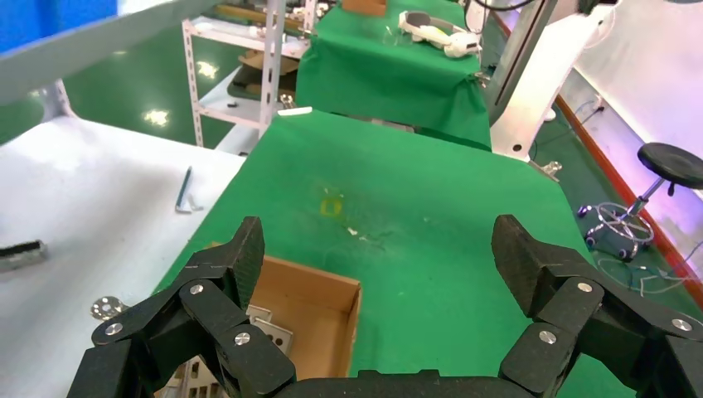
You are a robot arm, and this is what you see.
Depth of pixel (232, 103) from the viewer?
=> 63.5 in
Depth of pixel (617, 94) from the viewer?
=> 103.4 in
Depth of pixel (427, 289) from the viewer?
=> 18.8 in
Depth of pixel (140, 267) from the viewer?
=> 21.6 in
Depth of pixel (651, 140) from the viewer?
=> 89.2 in
Depth of pixel (152, 225) from the viewer?
=> 24.0 in
How far into the scene is pixel (181, 349), counting from the camera?
=> 4.0 in
